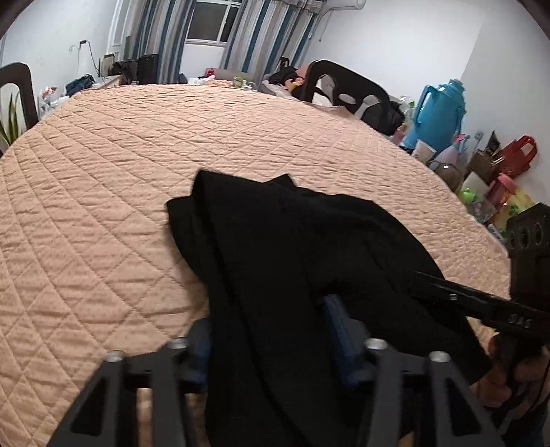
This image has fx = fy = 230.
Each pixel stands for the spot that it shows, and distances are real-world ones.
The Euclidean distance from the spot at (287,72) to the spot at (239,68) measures 1110 millimeters.
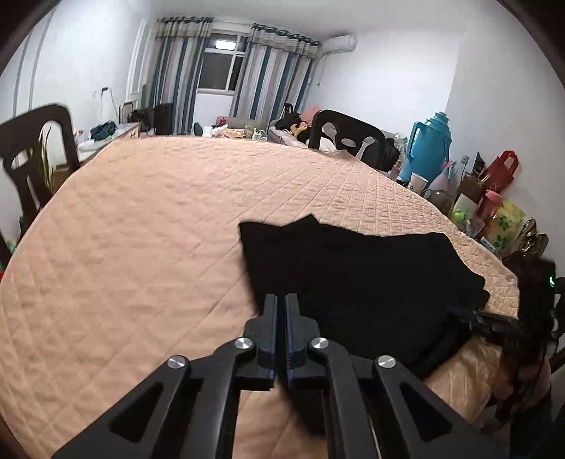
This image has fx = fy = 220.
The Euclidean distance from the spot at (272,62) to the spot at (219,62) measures 1035 millimeters.
